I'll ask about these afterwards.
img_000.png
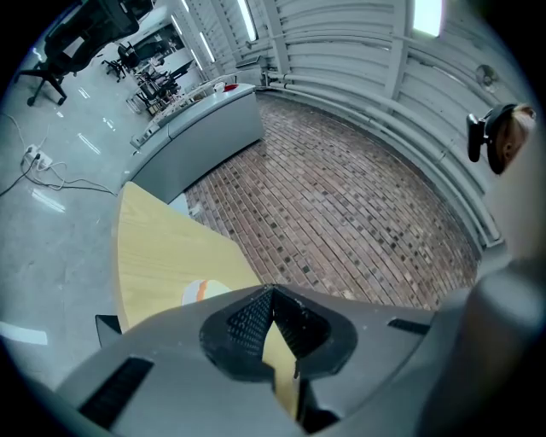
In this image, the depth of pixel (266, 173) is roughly 1.201 m.
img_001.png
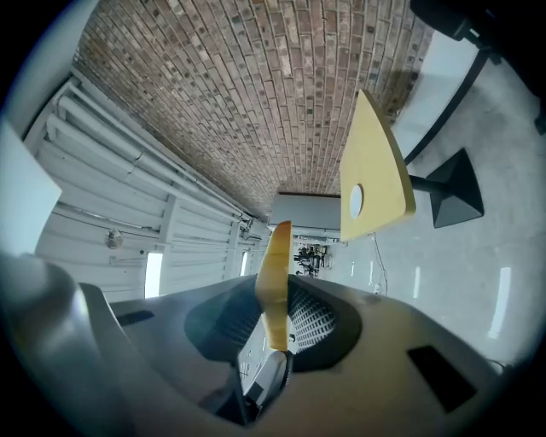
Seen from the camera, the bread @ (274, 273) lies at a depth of 0.101 m.
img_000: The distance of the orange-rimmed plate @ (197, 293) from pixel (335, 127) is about 1.947 m.
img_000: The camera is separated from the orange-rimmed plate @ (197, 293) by 0.222 m.
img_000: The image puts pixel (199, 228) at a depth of 0.453 m.
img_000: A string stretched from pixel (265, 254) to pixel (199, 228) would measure 0.549 m.
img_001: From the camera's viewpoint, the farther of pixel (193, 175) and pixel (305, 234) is pixel (305, 234).
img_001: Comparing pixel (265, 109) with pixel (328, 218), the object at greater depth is pixel (328, 218).
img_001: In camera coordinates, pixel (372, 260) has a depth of 1.538 m.
